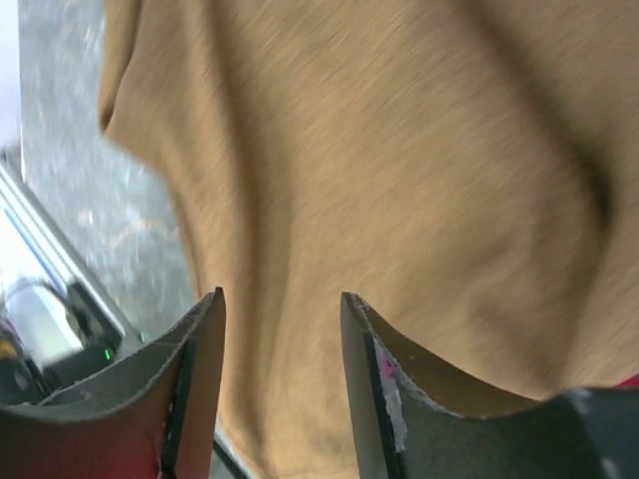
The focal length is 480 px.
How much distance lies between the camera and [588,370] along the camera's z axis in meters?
0.167

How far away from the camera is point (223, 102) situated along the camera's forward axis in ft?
0.758

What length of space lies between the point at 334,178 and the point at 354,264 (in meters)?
0.045

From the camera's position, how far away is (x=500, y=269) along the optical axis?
198 mm

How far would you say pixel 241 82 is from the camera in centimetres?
23.0

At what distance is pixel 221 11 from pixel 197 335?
17.4cm

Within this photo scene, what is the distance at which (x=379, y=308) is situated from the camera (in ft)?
0.811

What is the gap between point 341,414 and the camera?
29.0 cm

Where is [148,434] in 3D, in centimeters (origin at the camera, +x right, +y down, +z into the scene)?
(-2.3, 2.6, 6.3)

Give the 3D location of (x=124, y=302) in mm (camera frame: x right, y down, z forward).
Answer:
(-184, 60, 443)

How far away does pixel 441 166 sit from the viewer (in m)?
0.203

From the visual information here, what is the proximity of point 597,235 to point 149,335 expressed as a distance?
1.228 feet

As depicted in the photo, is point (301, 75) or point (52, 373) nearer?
point (301, 75)

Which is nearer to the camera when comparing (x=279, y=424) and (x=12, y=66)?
(x=279, y=424)

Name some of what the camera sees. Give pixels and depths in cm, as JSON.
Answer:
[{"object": "cloth", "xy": [414, 123], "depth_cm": 20.3}]

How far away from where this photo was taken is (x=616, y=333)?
0.550 ft

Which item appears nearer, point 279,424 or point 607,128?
point 607,128

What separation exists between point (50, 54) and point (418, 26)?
1.156ft
